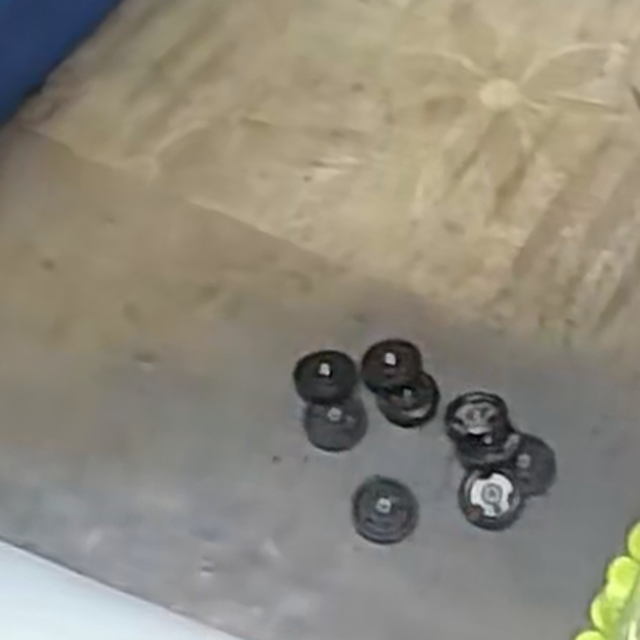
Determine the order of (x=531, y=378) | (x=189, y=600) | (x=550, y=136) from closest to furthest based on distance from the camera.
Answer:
1. (x=189, y=600)
2. (x=531, y=378)
3. (x=550, y=136)

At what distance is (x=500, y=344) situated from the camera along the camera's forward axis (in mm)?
393

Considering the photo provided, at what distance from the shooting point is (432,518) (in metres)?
0.36

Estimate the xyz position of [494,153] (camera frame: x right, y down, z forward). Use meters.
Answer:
(0.066, -0.063, 0.434)

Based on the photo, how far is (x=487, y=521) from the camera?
1.189 ft

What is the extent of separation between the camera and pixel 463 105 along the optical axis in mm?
446

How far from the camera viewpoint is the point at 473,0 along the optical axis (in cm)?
47.2

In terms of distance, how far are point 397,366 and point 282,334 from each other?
4.1 centimetres

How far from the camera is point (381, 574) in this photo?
0.36 meters

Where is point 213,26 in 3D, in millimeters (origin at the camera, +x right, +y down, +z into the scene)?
(-43, -119, 468)

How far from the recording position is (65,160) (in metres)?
0.43

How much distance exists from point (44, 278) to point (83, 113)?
7.2cm

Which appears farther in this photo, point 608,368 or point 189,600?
point 608,368

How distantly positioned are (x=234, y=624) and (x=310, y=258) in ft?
0.42

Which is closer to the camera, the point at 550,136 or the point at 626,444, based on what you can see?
the point at 626,444

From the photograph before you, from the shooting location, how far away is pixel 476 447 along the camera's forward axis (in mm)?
371

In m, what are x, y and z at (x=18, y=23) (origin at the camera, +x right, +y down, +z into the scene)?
(-0.103, -0.102, 0.403)

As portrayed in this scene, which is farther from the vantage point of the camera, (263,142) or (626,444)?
(263,142)

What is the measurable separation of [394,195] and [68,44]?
139 mm

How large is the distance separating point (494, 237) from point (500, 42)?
0.09m

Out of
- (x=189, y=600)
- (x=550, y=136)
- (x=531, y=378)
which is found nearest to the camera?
(x=189, y=600)

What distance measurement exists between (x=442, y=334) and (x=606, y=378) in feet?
0.19

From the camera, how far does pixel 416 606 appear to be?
1.154 ft
